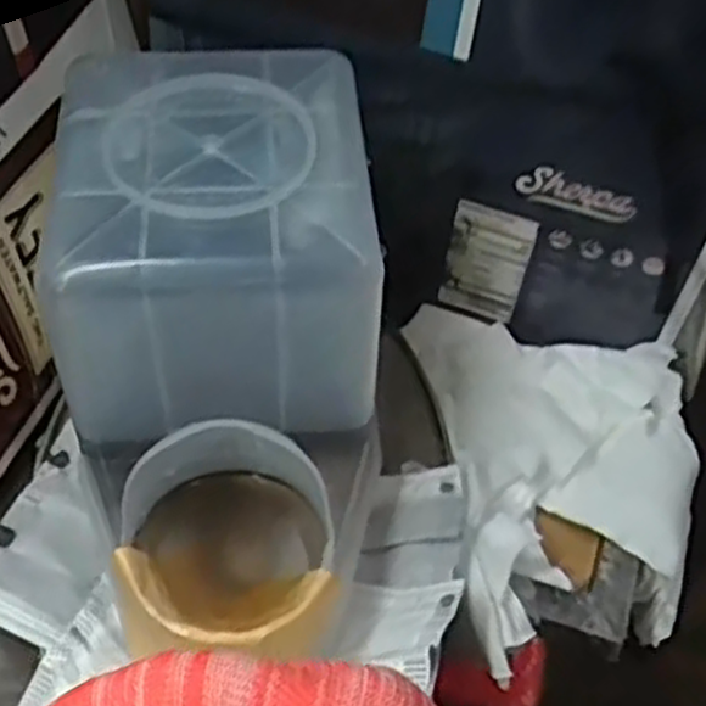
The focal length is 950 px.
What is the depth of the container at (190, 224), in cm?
42.7
